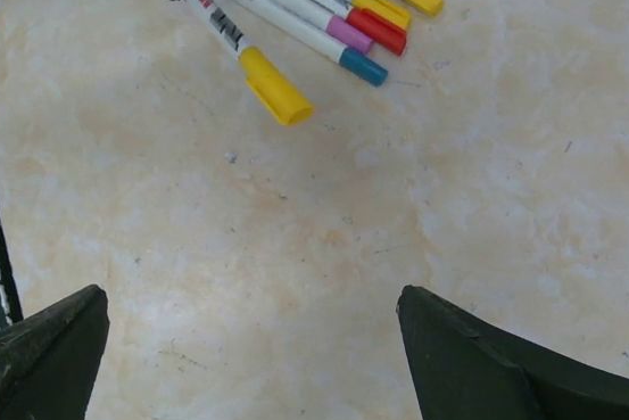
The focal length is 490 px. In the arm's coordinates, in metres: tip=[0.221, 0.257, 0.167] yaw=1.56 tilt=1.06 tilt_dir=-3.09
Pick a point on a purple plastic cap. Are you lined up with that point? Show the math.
Purple plastic cap: at (341, 31)
Where the gripper would land if lowered straight down: (287, 308)
Offset right in the image ≈ 0.037 m
Offset up in the image ≈ 0.173 m
Image right, in the arm's axes = (cos(yaw), sin(yaw)) = (cos(1.56), sin(1.56)) = (0.011, 1.000)
Image up, in the arm's axes = (-sin(yaw), cos(yaw)) = (-1.000, 0.011)
Move = offset right × image right + offset up × image up = 0.037 × (0.011, 1.000) + 0.173 × (-1.000, 0.011) = (-0.173, 0.039) m
New position = tip + move = (0.221, 0.257) + (-0.173, 0.039) = (0.048, 0.296) m
Distance to move = √((-0.173)² + 0.039²) = 0.177 m
Lined up (within 0.02 m)? 0.177 ≥ 0.02, so no
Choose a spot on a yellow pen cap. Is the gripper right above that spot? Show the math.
Yellow pen cap: at (367, 0)
Where the gripper would land if lowered straight down: (287, 308)
Offset right in the image ≈ 0.054 m
Offset up in the image ≈ 0.193 m
Image right, in the arm's axes = (cos(yaw), sin(yaw)) = (cos(1.56), sin(1.56)) = (0.011, 1.000)
Image up, in the arm's axes = (-sin(yaw), cos(yaw)) = (-1.000, 0.011)
Move = offset right × image right + offset up × image up = 0.054 × (0.011, 1.000) + 0.193 × (-1.000, 0.011) = (-0.192, 0.056) m
New position = tip + move = (0.221, 0.257) + (-0.192, 0.056) = (0.029, 0.313) m
Distance to move = √((-0.192)² + 0.056²) = 0.200 m
Lined up (within 0.02 m)? 0.200 ≥ 0.02, so no
